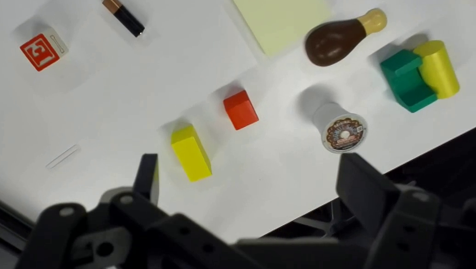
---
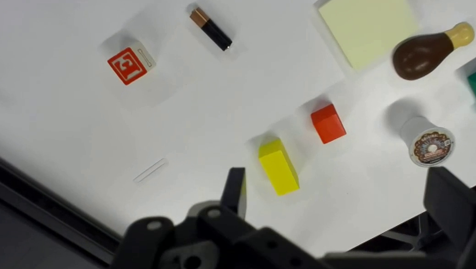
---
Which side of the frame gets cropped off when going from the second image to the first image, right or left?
Left

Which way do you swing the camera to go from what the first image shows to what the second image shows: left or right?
Left

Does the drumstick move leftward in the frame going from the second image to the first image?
Yes

